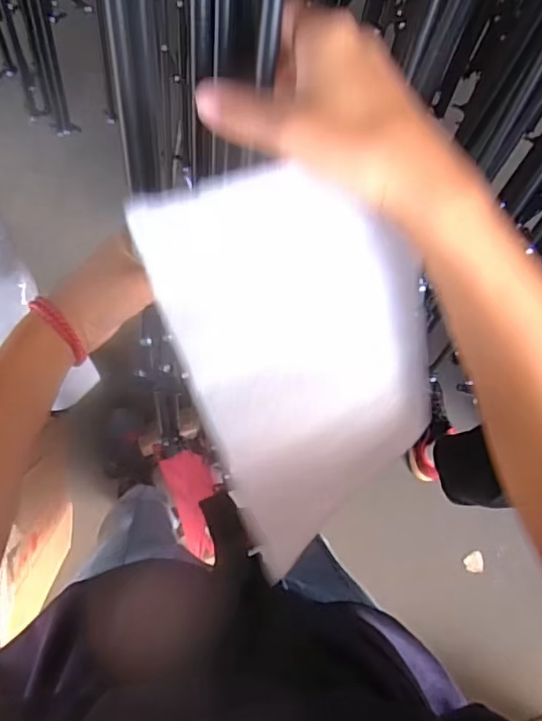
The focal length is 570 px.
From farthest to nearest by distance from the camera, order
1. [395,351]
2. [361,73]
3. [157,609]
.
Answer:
[157,609]
[395,351]
[361,73]

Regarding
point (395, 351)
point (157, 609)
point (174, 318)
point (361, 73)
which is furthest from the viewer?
point (157, 609)

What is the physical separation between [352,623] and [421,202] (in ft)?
0.841

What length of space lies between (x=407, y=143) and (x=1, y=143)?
49.48 inches

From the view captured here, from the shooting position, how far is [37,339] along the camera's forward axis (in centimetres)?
34.4

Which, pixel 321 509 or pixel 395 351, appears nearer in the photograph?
pixel 321 509

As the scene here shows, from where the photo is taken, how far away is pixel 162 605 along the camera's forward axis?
0.348 m

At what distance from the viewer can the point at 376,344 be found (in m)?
0.267

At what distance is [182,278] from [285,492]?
0.300 feet

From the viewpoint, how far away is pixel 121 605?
36.3 centimetres

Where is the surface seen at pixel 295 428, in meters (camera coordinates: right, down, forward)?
(0.010, 0.028, 0.235)

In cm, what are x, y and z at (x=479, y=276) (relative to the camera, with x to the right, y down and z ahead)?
(8.4, -3.4, 22.8)

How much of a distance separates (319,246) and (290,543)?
4.79 inches

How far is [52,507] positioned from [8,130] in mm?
819

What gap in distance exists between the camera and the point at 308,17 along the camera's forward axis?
236 millimetres

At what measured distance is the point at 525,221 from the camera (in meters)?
0.553

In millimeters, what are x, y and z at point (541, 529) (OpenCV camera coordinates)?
(123, 77, 259)

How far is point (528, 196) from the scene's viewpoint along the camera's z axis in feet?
1.763

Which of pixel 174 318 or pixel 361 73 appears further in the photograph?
pixel 361 73

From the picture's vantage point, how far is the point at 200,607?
33.5 centimetres

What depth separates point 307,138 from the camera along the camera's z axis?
234mm

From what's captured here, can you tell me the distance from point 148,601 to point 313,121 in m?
0.288
